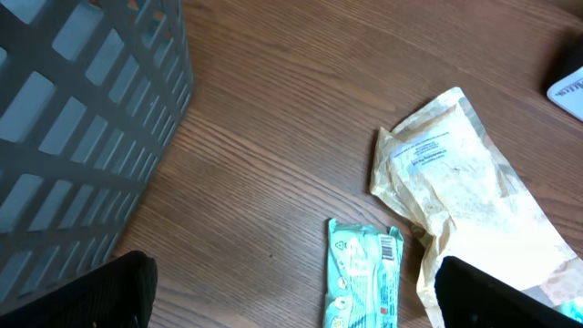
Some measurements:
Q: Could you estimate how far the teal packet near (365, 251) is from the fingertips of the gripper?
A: Approx. 22.1 centimetres
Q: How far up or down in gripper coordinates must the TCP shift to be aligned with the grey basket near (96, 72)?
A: 5.1 centimetres up
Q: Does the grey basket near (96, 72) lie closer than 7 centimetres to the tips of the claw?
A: Nope
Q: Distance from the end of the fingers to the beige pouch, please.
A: Approx. 24.9 centimetres
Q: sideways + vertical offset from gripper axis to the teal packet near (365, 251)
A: 7.3 centimetres to the right, 13.6 centimetres down
